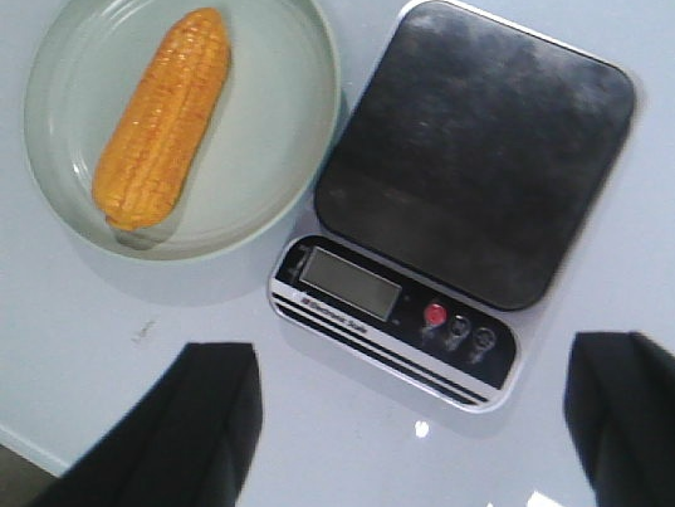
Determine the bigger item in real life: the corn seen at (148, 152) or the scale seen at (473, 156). scale
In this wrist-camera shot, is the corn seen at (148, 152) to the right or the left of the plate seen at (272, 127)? left
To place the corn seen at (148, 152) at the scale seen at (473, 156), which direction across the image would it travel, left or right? right
